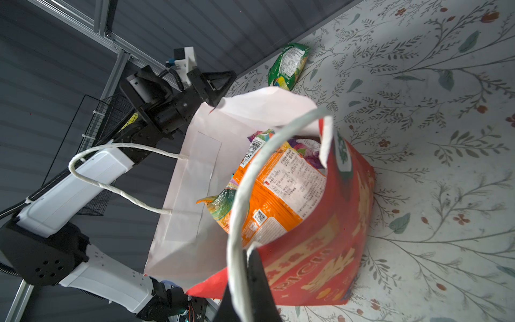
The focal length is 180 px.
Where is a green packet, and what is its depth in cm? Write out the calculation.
Position in the image: (287, 68)
Endpoints: (276, 60), (300, 72)
Apparent span = √((300 − 276)² + (72 − 60)²) = 27 px
Physical span ≈ 7.5 cm
Distance from the camera = focal length × physical span ÷ apparent span = 180 × 7.5 ÷ 27 = 50.0 cm
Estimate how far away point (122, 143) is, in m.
0.323
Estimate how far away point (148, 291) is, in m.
0.431
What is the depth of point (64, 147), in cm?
60.0
